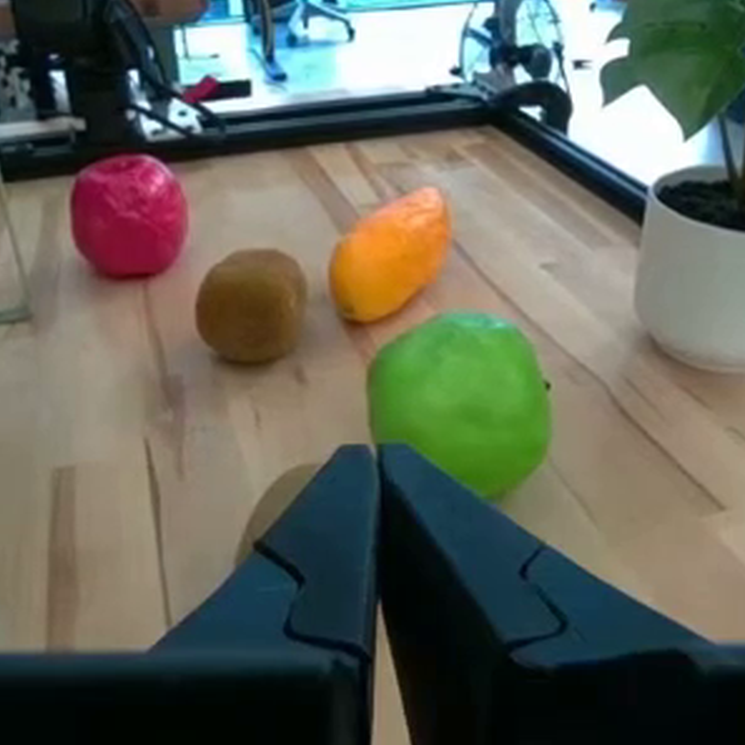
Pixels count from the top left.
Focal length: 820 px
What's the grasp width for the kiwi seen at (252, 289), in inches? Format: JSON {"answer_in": 2.2}
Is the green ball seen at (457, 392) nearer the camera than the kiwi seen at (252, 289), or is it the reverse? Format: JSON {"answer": "green ball"}
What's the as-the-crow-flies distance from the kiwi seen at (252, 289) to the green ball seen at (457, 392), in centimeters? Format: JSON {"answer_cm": 14.9}
